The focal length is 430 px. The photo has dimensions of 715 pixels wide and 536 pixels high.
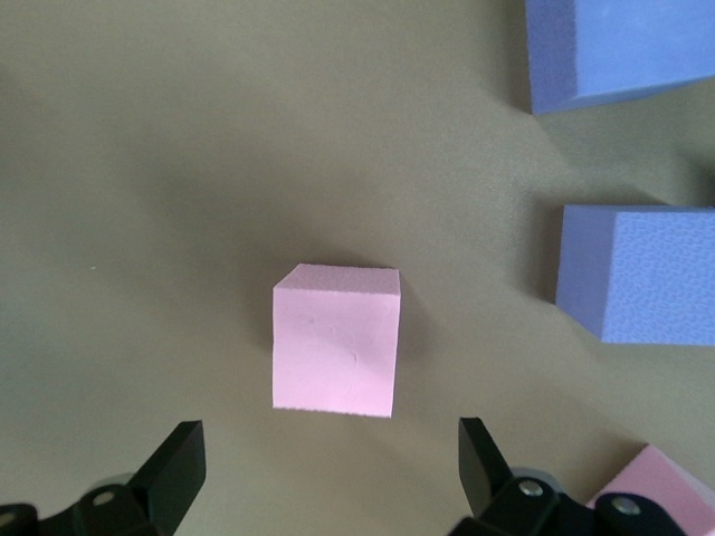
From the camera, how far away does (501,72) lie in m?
0.226

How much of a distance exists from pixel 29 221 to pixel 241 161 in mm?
139

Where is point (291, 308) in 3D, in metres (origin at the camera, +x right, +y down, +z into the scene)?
(-0.031, 0.018, 0.196)

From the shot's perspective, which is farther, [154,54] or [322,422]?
[322,422]

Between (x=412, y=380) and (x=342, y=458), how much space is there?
7.2 cm

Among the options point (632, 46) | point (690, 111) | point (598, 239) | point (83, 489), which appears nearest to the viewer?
point (632, 46)

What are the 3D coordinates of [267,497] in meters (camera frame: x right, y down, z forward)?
(-0.063, 0.154, 0.289)

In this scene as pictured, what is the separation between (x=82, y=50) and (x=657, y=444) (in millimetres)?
408

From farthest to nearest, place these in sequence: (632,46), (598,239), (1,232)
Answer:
1. (1,232)
2. (598,239)
3. (632,46)

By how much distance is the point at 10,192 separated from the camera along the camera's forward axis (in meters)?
0.257

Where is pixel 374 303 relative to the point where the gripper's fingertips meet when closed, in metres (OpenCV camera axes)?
(0.017, -0.045, 0.030)

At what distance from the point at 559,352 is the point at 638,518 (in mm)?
174

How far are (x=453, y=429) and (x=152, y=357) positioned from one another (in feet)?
0.641

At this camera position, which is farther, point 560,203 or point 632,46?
point 560,203

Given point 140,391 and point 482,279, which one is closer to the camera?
point 482,279

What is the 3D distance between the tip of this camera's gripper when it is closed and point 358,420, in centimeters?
11.5

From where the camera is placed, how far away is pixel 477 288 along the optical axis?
251 millimetres

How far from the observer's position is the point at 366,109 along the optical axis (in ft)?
0.769

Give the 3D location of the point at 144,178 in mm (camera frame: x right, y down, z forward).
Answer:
(-125, -53, 250)

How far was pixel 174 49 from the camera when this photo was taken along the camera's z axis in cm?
23.4

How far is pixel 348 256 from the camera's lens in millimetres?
252

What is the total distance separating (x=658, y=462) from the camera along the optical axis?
0.252 metres

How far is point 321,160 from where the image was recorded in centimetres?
24.2

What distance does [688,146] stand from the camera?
0.228 meters

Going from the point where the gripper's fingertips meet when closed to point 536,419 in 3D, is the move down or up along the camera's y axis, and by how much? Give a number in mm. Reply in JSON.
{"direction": "down", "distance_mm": 32}

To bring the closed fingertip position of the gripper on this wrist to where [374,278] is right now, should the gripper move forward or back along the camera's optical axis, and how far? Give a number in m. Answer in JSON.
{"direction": "forward", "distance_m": 0.062}

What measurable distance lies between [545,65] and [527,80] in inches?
0.89
